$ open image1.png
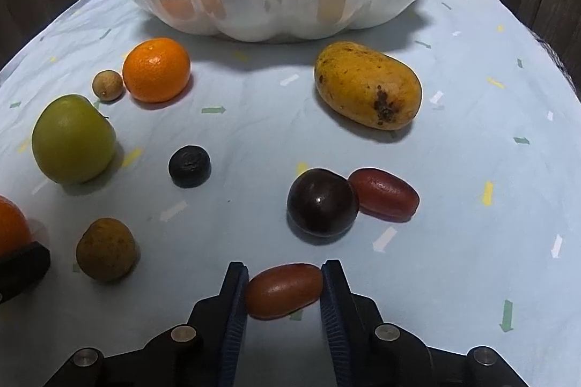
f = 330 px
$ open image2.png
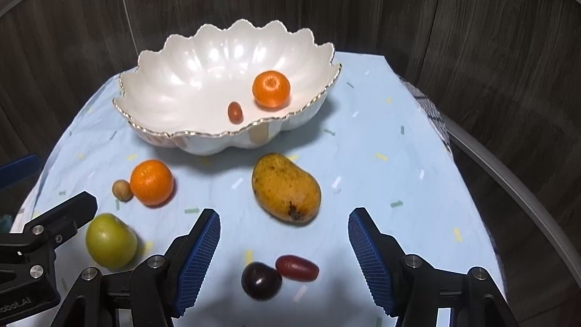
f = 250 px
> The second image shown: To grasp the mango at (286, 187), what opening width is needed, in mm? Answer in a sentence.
A gripper closing on the mango at (286, 187) needs an opening of about 46mm.
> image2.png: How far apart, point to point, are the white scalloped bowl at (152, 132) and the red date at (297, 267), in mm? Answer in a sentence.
In the real scene, the white scalloped bowl at (152, 132) and the red date at (297, 267) are separated by 167mm, point to point.
